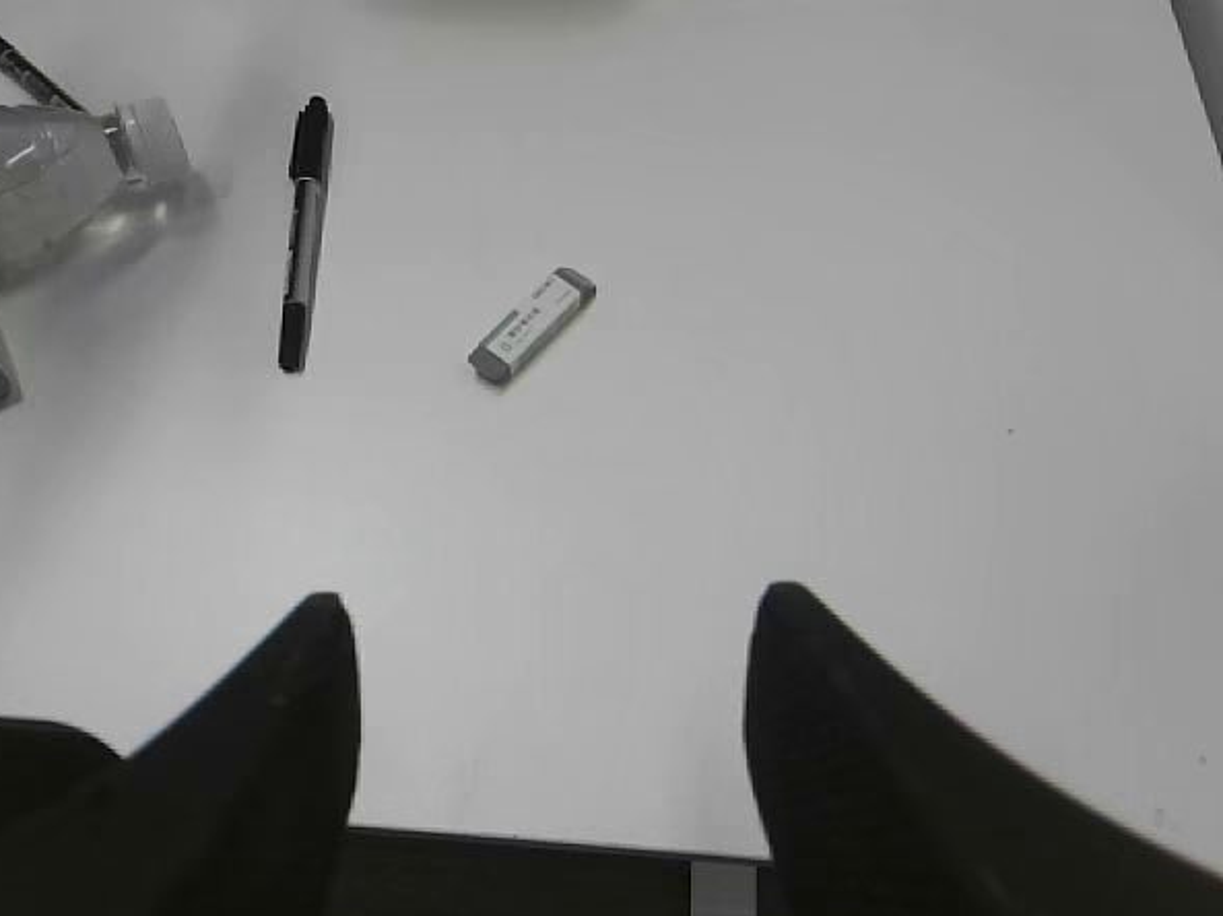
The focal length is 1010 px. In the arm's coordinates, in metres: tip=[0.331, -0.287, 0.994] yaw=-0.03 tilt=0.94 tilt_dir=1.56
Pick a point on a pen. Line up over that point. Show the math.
Pen: at (312, 139)
Where the gripper would land: (562, 883)
Offset right in the picture ≈ -0.103 m
Offset up in the picture ≈ 0.295 m
Picture right, in the arm's axes = (cos(yaw), sin(yaw)) = (cos(-0.03), sin(-0.03)) = (1.000, -0.030)
Picture up, in the arm's axes = (-sin(yaw), cos(yaw)) = (0.030, 1.000)
Move = offset right × picture right + offset up × picture up = -0.103 × (1.000, -0.030) + 0.295 × (0.030, 1.000) = (-0.094, 0.298) m
Target = tip + move = (0.331, -0.287) + (-0.094, 0.298) = (0.237, 0.011) m
Distance to move = √((-0.094)² + 0.298²) = 0.312 m
Lined up before moving (within 0.02 m)? 0.312 ≥ 0.02, so no
